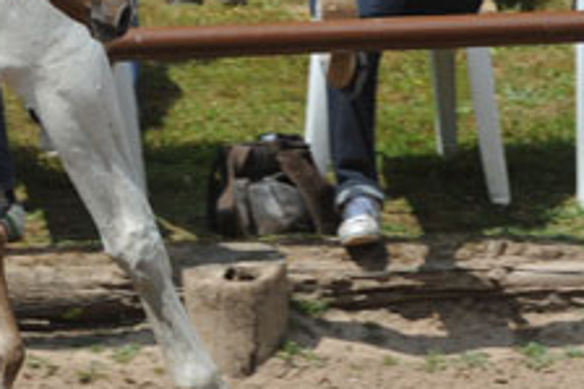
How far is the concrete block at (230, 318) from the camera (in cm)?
1387.5
